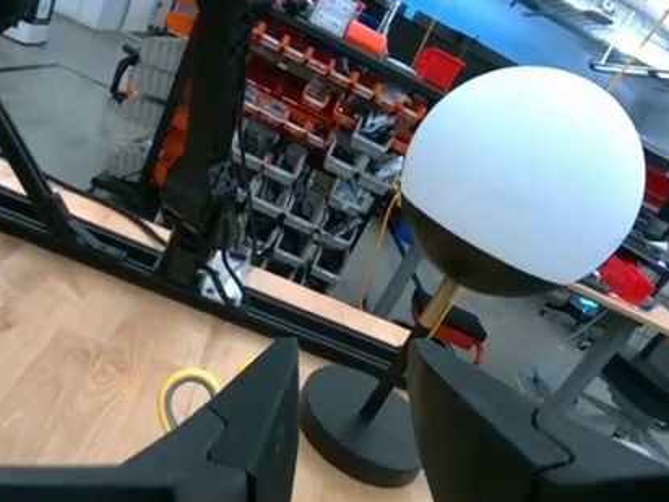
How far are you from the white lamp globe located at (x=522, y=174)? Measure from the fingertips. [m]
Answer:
About 0.343 m from the white lamp globe located at (x=522, y=174).
